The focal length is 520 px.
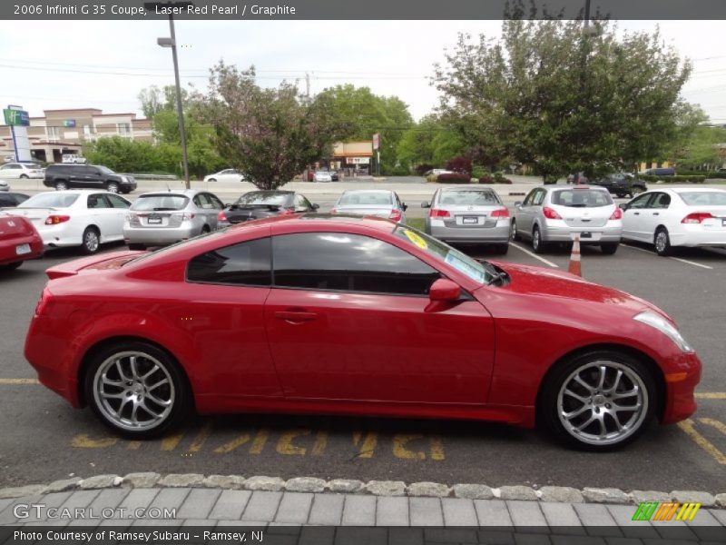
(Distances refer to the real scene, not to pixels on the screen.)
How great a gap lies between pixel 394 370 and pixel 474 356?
1.65ft

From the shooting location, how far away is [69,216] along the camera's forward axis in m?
11.1

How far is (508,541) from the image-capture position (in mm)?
2480

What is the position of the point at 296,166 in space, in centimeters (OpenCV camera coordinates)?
(-247, -392, 1925)

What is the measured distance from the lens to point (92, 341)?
3.40 m

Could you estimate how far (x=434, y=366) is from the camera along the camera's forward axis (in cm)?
324

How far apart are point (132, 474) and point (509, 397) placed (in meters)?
2.31

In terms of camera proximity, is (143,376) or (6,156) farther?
(6,156)

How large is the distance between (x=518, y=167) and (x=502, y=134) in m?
2.67

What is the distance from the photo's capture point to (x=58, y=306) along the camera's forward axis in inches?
138

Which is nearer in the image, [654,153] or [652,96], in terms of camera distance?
[652,96]

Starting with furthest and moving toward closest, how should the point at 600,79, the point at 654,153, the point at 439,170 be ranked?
1. the point at 439,170
2. the point at 654,153
3. the point at 600,79

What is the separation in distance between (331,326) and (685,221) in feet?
32.3

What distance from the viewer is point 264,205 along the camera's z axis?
1140 cm

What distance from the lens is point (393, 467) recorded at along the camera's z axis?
315cm

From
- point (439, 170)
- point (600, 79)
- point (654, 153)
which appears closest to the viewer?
point (600, 79)

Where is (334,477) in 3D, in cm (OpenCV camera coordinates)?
(-17, 120, 306)

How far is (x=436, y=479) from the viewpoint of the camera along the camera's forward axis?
9.96ft

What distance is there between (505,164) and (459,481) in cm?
1602

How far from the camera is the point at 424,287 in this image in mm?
3344

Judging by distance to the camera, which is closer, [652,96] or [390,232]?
[390,232]

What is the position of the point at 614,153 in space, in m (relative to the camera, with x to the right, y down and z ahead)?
(7.32, -3.44, 15.09)

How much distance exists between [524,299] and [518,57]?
1534cm
